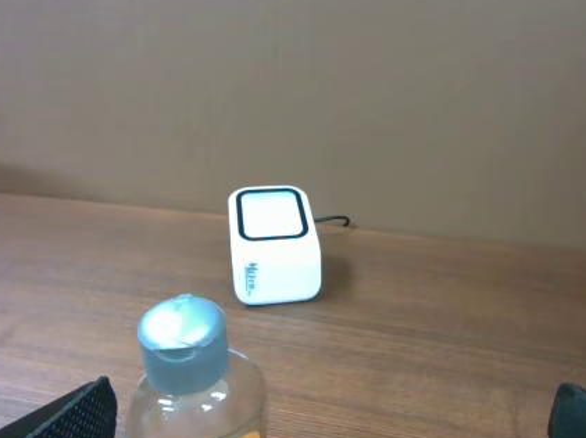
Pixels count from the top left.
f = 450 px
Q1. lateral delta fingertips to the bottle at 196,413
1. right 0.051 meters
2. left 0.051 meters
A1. 2

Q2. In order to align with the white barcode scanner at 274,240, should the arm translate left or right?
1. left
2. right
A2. 1

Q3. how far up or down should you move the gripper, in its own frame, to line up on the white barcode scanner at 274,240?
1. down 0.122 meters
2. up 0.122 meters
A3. 1

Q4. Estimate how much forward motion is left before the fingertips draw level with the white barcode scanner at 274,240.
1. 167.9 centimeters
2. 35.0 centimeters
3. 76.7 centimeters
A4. 2

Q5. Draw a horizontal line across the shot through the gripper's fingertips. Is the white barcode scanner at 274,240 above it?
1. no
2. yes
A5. 2

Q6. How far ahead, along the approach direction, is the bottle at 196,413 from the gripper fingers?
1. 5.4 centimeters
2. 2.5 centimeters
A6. 1

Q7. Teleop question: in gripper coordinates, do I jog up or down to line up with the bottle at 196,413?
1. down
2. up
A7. 1

